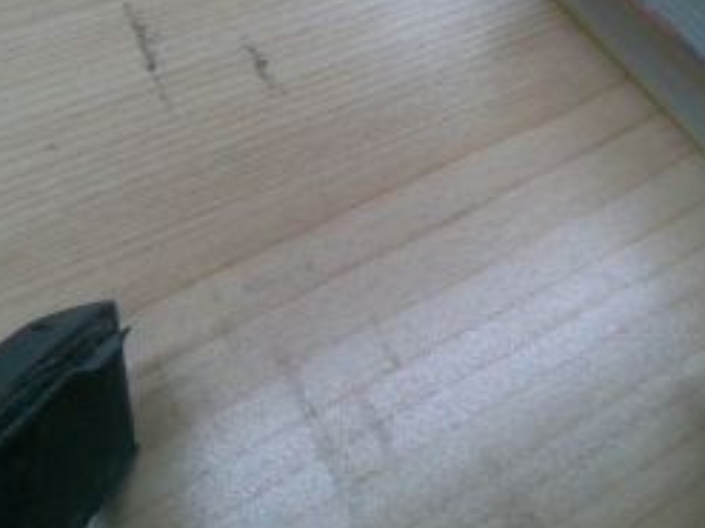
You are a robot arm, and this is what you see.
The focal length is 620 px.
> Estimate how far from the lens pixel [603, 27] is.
131 mm
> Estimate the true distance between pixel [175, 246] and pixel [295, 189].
25 mm
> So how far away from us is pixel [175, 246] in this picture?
114 mm
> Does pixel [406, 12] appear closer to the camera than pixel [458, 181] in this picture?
No
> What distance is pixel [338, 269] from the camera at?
111 mm
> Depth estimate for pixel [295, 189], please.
119 mm
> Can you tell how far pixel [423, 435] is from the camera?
96 mm
